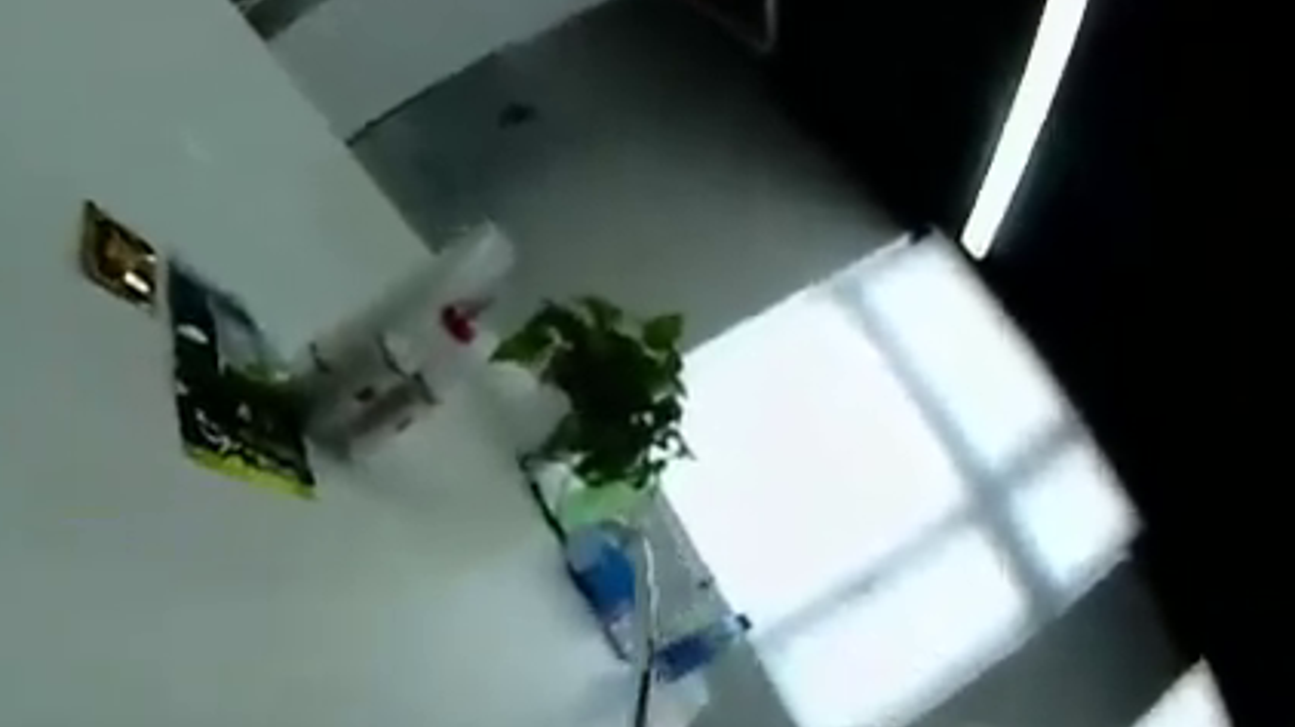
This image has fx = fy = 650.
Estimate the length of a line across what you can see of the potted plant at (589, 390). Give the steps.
Actual size ≈ 38.9 cm
Opposite edges: (588, 298), (592, 492)
Apparent size = √((592 - 588)² + (492 - 298)²) = 194 px
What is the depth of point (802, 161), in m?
2.859
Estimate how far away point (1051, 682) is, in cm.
209.6
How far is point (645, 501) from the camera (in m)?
1.306
